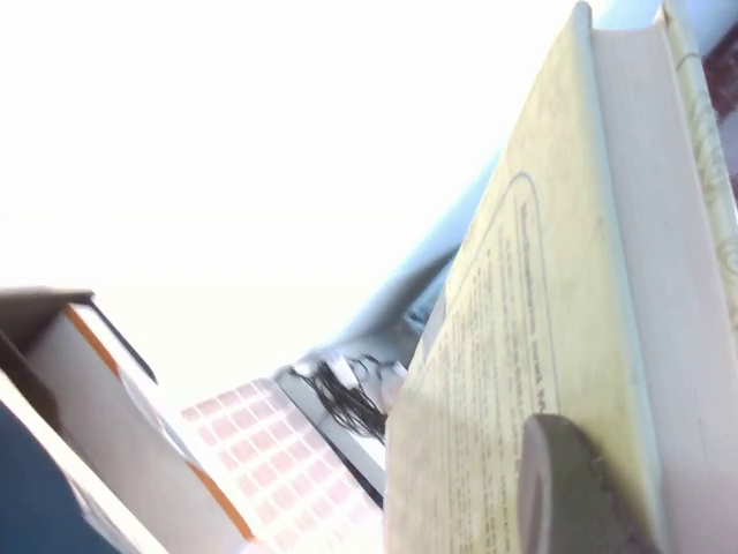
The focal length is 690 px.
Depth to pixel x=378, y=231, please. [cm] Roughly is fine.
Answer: 75
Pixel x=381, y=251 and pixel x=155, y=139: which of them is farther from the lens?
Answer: pixel x=381, y=251
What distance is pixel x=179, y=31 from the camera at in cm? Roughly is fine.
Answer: 35
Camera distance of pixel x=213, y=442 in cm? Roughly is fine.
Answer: 74
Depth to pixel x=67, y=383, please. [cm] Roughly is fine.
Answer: 42
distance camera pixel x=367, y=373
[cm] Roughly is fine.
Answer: 105
